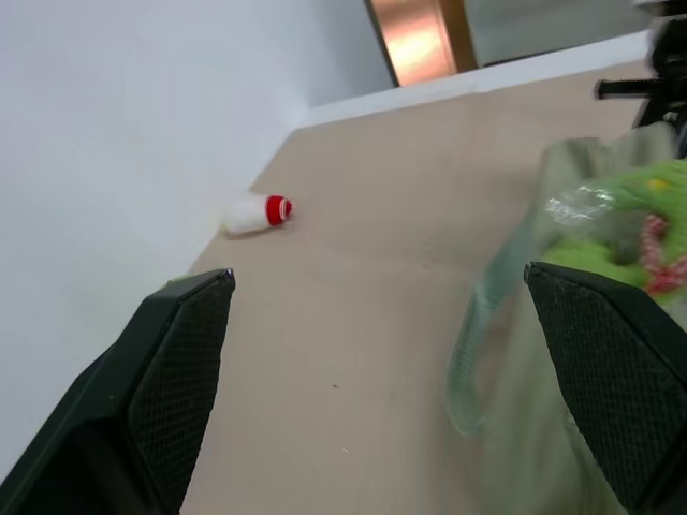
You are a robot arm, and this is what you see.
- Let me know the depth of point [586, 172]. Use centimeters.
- about 24.3 centimeters
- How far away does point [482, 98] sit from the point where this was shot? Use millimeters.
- about 654 millimeters
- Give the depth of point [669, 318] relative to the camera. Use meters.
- about 0.070 meters
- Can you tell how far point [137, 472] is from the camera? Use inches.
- about 2.4 inches
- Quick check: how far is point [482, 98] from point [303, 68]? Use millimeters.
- about 416 millimeters
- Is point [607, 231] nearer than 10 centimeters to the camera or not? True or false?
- false
